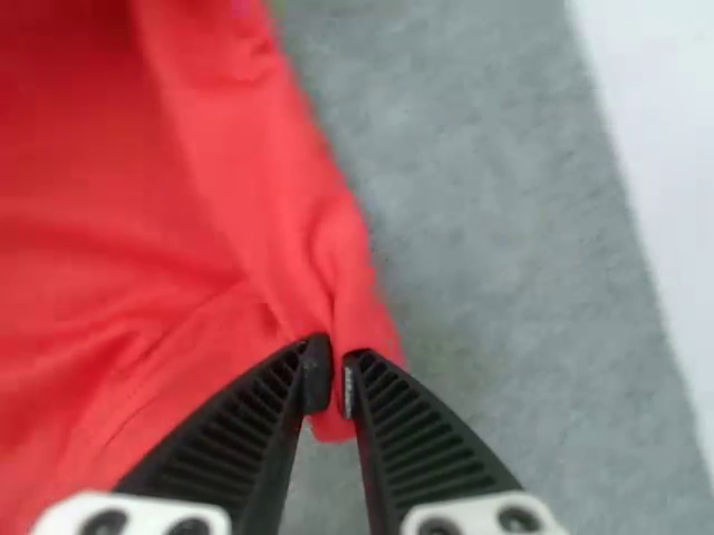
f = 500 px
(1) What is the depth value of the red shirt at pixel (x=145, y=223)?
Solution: roughly 182 millimeters
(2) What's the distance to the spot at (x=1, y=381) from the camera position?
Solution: roughly 163 millimeters
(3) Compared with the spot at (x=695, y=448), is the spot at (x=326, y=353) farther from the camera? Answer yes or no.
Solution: no
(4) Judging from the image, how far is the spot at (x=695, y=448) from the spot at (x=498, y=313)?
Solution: roughly 193 millimeters
